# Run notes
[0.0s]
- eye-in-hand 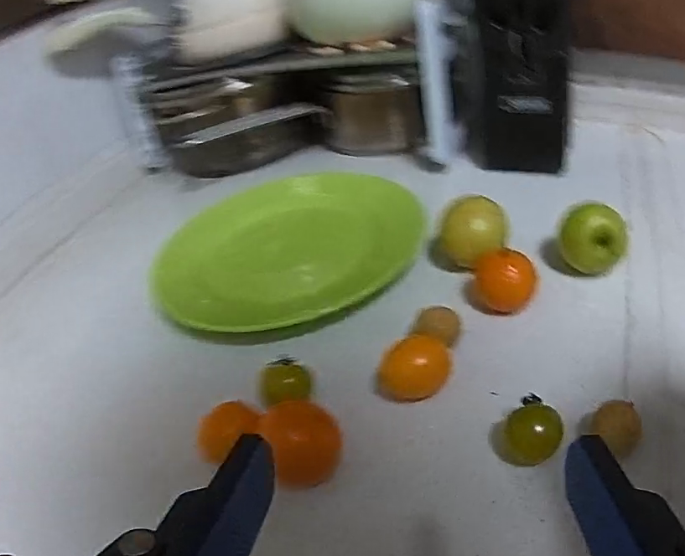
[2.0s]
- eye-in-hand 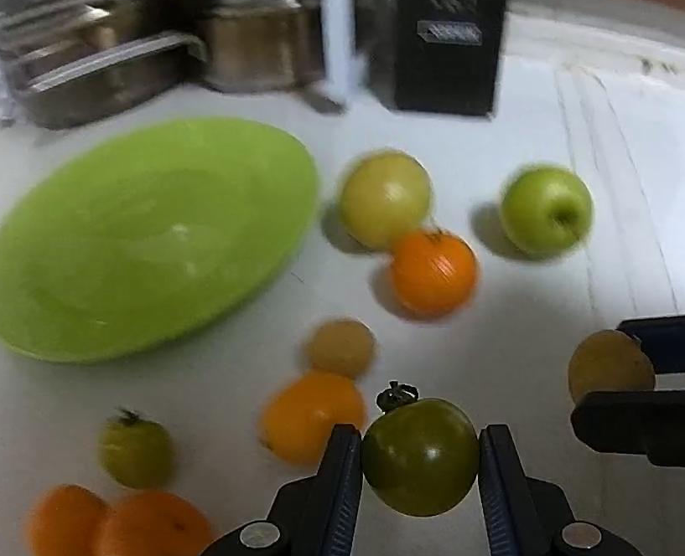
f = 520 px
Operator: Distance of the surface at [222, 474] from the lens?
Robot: The surface at [222, 474] has a depth from the camera of 18.6 cm.
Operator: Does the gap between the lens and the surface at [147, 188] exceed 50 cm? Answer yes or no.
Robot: no
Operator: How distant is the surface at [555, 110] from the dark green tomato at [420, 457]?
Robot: The real-world distance between the dark green tomato at [420, 457] and the surface at [555, 110] is approximately 37.7 cm.
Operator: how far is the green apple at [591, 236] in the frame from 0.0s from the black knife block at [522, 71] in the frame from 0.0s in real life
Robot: The segment joining the black knife block at [522, 71] in the frame from 0.0s and the green apple at [591, 236] in the frame from 0.0s has a length of 20.0 cm.
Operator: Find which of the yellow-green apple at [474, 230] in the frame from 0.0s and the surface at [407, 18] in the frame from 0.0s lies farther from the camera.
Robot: Of the yellow-green apple at [474, 230] in the frame from 0.0s and the surface at [407, 18] in the frame from 0.0s, the one with the larger depth is the surface at [407, 18] in the frame from 0.0s.
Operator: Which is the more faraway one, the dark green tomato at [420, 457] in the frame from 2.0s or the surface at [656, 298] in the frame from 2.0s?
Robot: Out of the dark green tomato at [420, 457] in the frame from 2.0s and the surface at [656, 298] in the frame from 2.0s, the one further from the camera is the surface at [656, 298] in the frame from 2.0s.
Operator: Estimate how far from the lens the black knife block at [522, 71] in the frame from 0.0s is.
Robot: Measured from the camera, the black knife block at [522, 71] in the frame from 0.0s is 42.3 cm away.
